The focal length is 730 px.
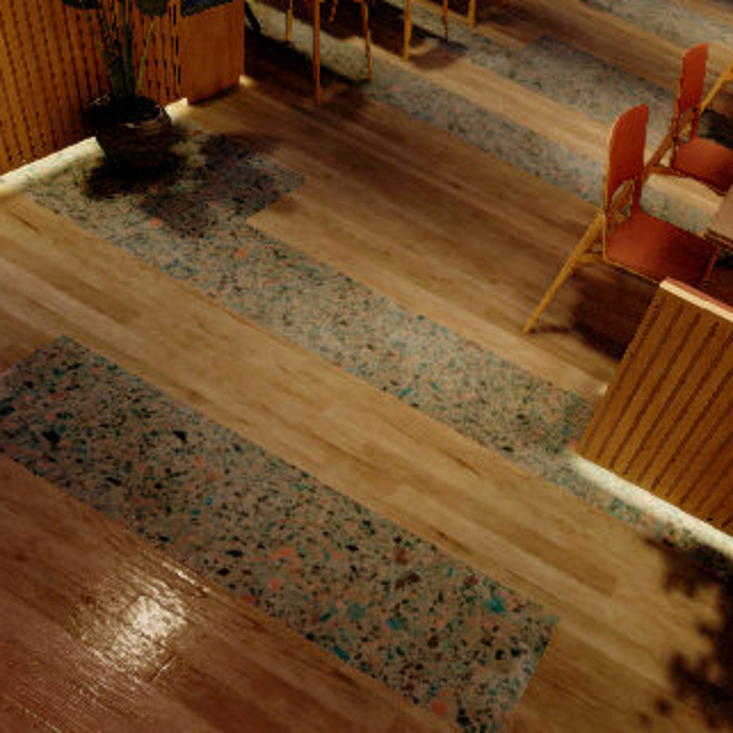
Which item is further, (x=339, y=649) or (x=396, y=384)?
(x=396, y=384)

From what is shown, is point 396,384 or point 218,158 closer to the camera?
point 396,384

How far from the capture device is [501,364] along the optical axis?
9.94ft

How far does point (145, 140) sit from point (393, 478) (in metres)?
1.89

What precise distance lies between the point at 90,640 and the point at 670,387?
187cm

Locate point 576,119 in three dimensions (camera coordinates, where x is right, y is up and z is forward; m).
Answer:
(1.37, 1.53, 4.85)

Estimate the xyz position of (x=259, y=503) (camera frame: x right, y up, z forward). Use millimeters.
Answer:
(-334, -452, 2372)

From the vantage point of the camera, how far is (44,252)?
3.15 meters

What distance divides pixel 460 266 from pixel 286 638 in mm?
2024

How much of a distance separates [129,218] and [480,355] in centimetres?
159

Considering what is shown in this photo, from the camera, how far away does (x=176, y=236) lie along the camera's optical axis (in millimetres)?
3348

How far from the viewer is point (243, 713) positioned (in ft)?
6.11

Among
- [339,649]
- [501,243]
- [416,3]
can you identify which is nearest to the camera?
[339,649]

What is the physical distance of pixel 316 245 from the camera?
3.45 metres

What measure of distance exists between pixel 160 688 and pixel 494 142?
355cm

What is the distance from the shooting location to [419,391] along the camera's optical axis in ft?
9.34

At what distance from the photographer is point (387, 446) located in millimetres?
2618

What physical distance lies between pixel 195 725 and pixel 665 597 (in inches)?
59.8

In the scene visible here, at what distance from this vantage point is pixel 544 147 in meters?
4.50

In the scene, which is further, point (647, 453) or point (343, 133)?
point (343, 133)

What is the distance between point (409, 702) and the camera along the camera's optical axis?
75.5 inches

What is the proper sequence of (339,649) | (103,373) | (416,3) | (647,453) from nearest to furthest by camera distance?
(339,649) < (647,453) < (103,373) < (416,3)

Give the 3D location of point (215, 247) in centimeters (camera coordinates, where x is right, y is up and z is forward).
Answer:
(-61, 47, 333)
